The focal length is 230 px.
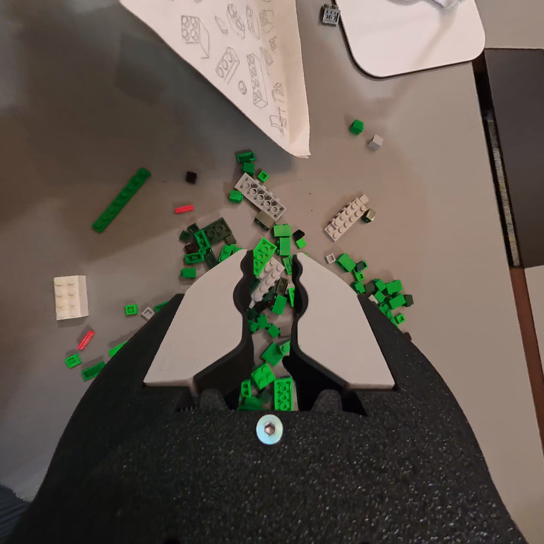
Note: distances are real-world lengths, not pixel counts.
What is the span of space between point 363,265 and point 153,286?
0.191m

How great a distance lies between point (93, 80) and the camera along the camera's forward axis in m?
0.192

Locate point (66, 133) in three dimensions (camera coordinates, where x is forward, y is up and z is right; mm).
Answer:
(187, 113, -169)

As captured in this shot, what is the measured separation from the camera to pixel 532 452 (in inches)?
9.64

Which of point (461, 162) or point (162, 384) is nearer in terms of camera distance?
point (162, 384)

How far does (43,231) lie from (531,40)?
55.8cm

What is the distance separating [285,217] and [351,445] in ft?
0.619

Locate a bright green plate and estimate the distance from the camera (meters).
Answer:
(263, 254), 0.203 meters

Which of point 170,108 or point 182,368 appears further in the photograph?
point 170,108

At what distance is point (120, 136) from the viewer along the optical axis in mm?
194

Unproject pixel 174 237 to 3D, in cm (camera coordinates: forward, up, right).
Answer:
(19.7, 3.0, -8.5)

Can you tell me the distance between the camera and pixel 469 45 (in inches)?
10.00

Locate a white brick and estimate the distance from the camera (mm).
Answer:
[70,295], 174 mm

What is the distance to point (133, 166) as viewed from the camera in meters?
0.195

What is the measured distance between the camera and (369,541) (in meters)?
0.036

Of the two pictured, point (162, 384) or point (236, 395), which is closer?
point (162, 384)

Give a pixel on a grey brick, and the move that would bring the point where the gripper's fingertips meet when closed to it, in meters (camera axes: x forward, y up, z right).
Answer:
(272, 273), offset (0.058, -0.011, 0.000)

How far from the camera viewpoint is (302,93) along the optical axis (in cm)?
19.8

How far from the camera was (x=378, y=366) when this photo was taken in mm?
67

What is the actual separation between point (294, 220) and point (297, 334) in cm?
15.7

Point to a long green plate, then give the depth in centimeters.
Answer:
(120, 200), 18.8 centimeters
